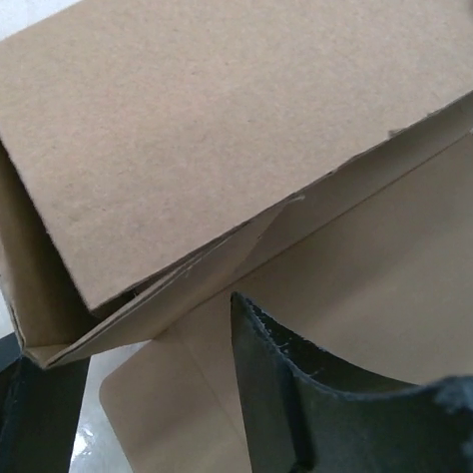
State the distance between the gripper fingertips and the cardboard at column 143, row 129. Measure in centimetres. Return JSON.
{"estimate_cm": 9.0}

